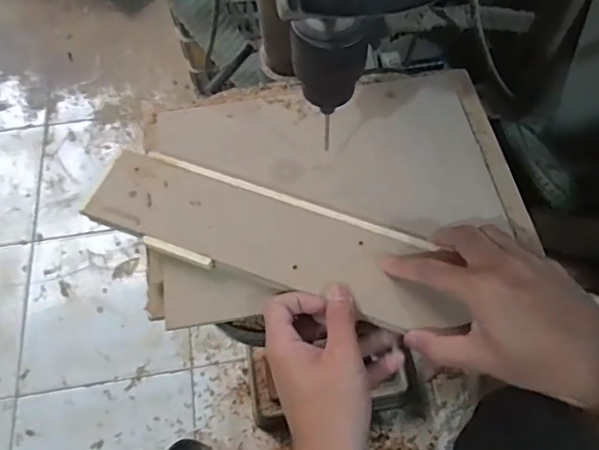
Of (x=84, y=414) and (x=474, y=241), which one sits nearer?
(x=474, y=241)

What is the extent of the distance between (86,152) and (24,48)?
0.414 m

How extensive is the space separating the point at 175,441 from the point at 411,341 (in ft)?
2.022

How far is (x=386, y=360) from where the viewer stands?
37.0cm

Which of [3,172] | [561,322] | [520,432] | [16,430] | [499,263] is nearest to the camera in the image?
[561,322]

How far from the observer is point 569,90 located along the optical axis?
962 mm

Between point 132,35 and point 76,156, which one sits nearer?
point 76,156

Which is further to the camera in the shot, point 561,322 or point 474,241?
point 474,241

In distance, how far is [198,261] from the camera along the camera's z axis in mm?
395

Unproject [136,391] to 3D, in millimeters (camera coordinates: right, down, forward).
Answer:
(-278, 285, 883)

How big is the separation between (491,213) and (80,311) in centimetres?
79.4

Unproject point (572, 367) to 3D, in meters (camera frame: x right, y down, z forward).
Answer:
(0.151, 0.079, 0.285)

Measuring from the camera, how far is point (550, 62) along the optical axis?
0.963 m

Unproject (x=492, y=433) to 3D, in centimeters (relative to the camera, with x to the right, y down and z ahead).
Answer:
(19.1, 20.6, 50.9)

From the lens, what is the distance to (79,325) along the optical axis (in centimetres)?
94.3

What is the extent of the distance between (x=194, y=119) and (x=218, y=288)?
0.173 m

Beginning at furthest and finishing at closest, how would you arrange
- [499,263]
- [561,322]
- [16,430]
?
[16,430] > [499,263] > [561,322]

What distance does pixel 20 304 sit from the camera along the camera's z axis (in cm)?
95.9

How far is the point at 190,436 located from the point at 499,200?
65.0 centimetres

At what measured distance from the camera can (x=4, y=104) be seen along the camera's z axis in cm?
120.9

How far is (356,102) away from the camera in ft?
1.584

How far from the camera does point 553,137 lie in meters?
1.003

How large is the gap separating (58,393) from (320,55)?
0.812m
